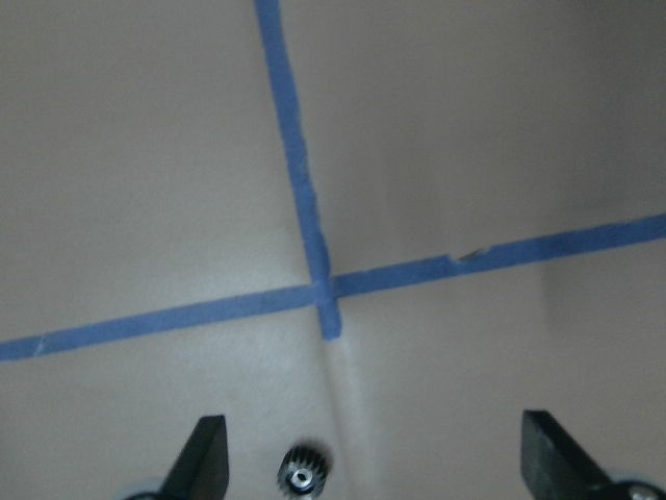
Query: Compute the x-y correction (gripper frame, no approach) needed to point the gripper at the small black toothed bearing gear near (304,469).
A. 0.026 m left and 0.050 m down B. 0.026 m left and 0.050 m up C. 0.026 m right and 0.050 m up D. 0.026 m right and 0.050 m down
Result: A
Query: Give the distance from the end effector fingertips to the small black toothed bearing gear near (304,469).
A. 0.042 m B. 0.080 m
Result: B
